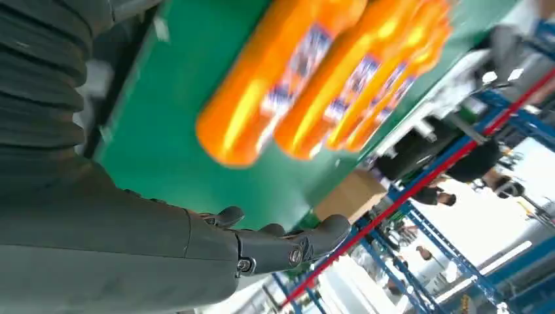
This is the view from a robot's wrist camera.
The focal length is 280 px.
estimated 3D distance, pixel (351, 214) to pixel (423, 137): 0.335 m
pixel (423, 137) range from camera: 0.892 m
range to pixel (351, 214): 0.873 m
